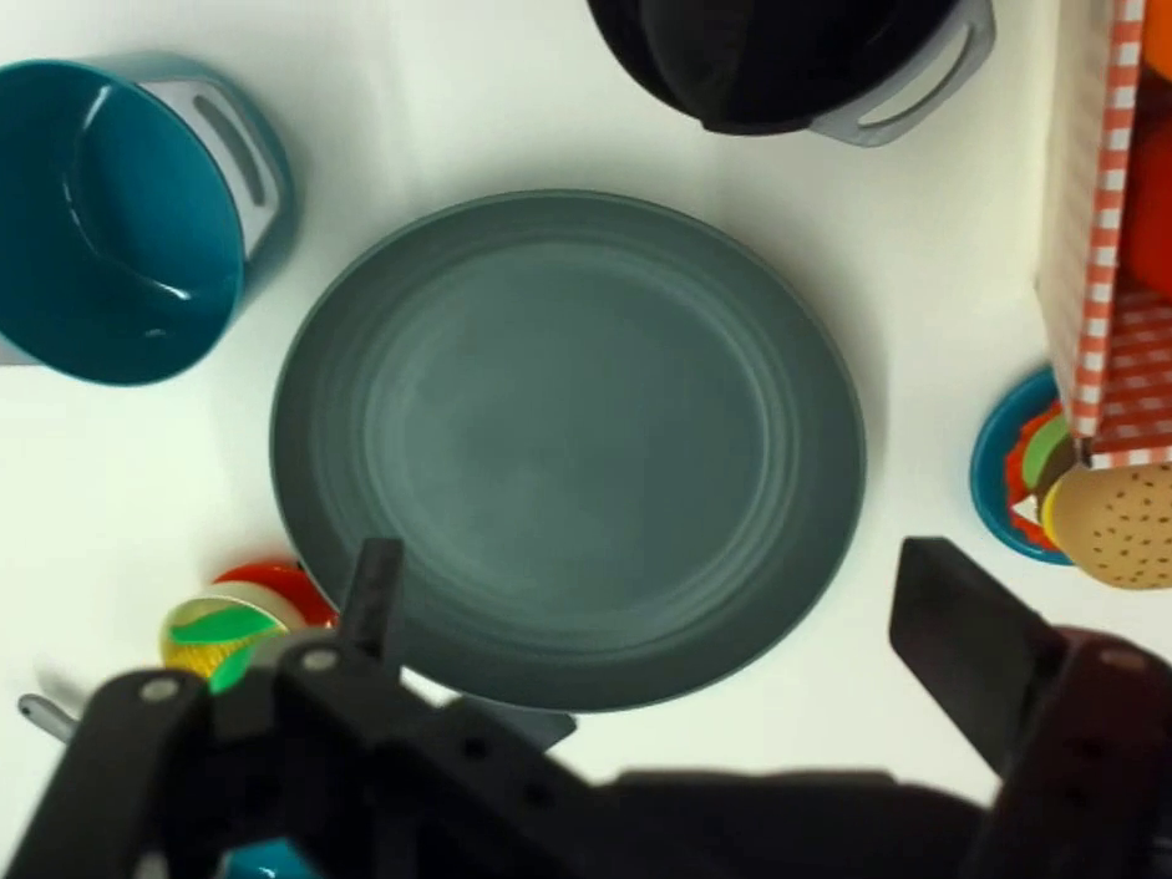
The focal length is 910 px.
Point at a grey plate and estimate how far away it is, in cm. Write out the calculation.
Position in the image: (566, 412)
Edge pixels: (357, 259), (781, 639)
Size in pixels = sqrt((781 - 357)^2 + (639 - 259)^2) = 569 px
Physical size: about 25.1 cm
Distance = focal length * physical size / size in pixels = 910 * 25.1 / 569 = 40.1 cm
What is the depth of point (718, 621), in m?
0.431
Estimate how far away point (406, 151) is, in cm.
37.6
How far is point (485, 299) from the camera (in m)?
0.385
